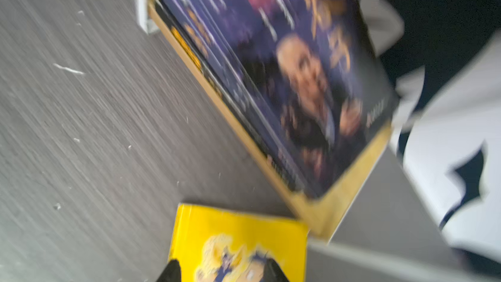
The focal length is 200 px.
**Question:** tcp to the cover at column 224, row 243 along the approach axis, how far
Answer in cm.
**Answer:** 7.6 cm

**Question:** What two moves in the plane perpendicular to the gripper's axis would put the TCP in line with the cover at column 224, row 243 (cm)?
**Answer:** right by 0.2 cm and down by 7.2 cm

